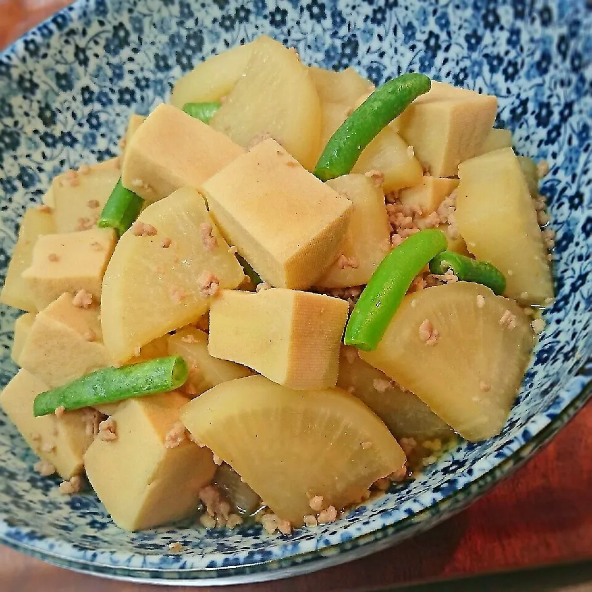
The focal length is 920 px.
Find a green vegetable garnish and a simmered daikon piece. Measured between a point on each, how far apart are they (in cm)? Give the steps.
Green vegetable garnish: pixel (115, 385), depth ≈ 23.7 cm
Simmered daikon piece: pixel (294, 443), depth ≈ 22.6 cm
Offset in the image plane ≈ 4.8 cm
Depth offset = 23.7 - 22.6 = 1.1 cm
Distance = sqrt(offset in the image plane^2 + depth offset^2) = sqrt(4.8^2 + 1.1^2) = 4.9 cm
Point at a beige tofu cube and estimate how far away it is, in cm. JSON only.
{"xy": [278, 215], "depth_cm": 23.2}
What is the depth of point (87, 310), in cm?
25.4
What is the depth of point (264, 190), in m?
0.235
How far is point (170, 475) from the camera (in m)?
0.234
